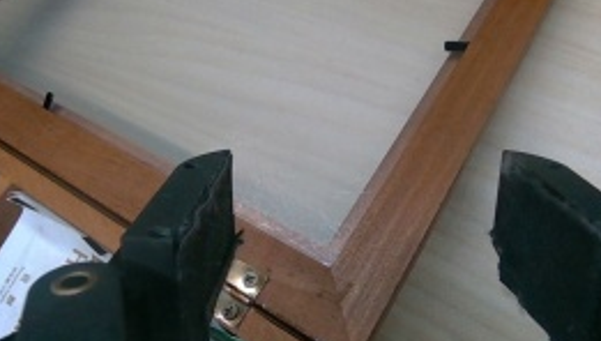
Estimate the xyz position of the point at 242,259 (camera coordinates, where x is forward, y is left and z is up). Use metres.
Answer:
(0.139, 0.015, -0.024)

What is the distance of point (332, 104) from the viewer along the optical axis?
211 millimetres

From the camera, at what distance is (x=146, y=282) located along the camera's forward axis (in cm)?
6.8

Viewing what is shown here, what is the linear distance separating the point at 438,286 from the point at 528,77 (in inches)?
3.57

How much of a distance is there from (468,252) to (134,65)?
179 mm

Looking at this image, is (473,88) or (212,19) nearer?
(473,88)

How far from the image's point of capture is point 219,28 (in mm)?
245

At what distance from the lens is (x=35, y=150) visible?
0.572 ft

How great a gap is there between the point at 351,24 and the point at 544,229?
16.8 cm

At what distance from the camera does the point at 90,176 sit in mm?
164

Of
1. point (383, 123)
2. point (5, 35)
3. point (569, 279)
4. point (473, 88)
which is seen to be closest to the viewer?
point (569, 279)

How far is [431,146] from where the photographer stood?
150 mm

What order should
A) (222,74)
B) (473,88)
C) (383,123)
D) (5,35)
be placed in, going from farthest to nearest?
(5,35) → (222,74) → (383,123) → (473,88)

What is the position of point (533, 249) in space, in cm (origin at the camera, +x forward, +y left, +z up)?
(8.0, -3.8, -1.3)

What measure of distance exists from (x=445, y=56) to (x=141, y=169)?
12.9cm

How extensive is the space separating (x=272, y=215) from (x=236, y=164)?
0.097 ft

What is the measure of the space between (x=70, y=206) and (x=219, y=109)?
0.085m

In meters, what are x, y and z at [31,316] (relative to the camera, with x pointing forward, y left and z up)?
(0.059, 0.031, -0.017)

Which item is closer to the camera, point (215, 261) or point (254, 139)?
point (215, 261)

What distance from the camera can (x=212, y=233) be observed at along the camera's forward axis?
0.082 metres

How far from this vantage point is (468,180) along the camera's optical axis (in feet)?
0.600

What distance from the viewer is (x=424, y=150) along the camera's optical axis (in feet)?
0.492
